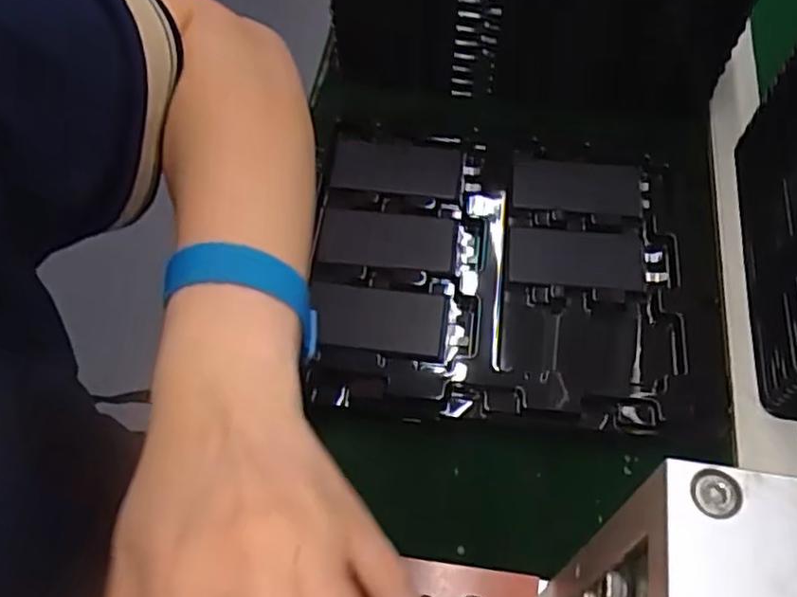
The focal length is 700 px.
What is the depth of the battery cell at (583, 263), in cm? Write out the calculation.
Edge pixels: (508, 255), (642, 263)
Real span ~ 8.5 cm
Apparent span = sqrt((642 - 508)**2 + (263 - 255)**2) = 134 px
Depth = focal length * real span / apparent span = 700 * 8.5 / 134 = 44.4 cm
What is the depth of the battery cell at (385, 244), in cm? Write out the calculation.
Edge pixels: (318, 236), (454, 248)
Real span ~ 8.5 cm
Apparent span = sqrt((454 - 318)**2 + (248 - 236)**2) = 137 px
Depth = focal length * real span / apparent span = 700 * 8.5 / 137 = 43.4 cm
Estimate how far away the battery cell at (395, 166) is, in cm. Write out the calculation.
Edge pixels: (333, 162), (460, 175)
Real span ~ 8.6 cm
Apparent span = sqrt((460 - 333)**2 + (175 - 162)**2) = 128 px
Depth = focal length * real span / apparent span = 700 * 8.6 / 128 = 47.0 cm
